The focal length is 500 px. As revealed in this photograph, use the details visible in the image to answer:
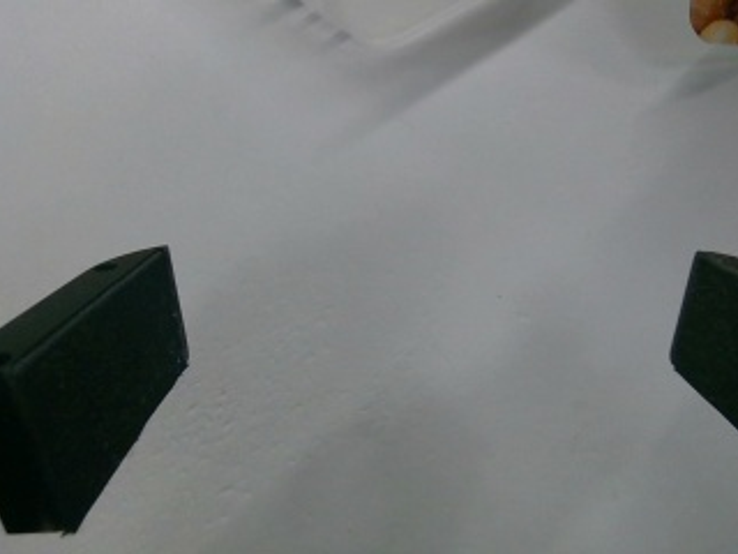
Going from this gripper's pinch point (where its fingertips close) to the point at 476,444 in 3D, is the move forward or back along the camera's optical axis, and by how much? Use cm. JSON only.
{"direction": "forward", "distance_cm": 2.5}

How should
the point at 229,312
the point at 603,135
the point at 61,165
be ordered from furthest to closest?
the point at 61,165 → the point at 603,135 → the point at 229,312

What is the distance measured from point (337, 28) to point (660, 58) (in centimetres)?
15.2

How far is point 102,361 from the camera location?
0.237ft

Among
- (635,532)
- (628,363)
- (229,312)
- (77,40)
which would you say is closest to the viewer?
(635,532)

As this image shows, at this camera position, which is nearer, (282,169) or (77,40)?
(282,169)

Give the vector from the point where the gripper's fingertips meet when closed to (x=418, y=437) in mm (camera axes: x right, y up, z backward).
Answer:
(-2, -43, -28)

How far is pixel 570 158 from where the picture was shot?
188 mm

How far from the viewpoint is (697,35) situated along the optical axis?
0.702ft

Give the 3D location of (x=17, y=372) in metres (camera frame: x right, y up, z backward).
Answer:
(-0.040, -0.011, -0.059)

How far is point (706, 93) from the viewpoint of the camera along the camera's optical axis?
198 millimetres

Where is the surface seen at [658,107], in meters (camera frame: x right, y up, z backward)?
(0.118, 0.069, -0.197)

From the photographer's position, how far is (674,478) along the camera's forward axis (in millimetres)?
124

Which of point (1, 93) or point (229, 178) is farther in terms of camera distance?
point (1, 93)

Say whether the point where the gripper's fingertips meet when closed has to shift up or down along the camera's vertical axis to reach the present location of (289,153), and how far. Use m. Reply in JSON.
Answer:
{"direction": "up", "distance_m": 0.053}

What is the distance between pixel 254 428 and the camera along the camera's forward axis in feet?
0.480

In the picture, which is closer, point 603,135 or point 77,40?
point 603,135

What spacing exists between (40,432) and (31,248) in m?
0.162

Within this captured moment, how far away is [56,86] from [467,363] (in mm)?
241

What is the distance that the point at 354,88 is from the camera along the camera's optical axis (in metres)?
0.225

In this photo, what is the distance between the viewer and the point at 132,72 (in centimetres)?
25.2

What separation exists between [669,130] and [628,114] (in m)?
0.017

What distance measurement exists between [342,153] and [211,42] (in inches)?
4.46

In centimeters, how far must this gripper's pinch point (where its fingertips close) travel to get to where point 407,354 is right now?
4.7

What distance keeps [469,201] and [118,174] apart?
0.144 meters

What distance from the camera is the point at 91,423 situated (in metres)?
0.070

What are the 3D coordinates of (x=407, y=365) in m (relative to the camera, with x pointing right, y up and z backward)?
(0.012, -0.027, -0.150)
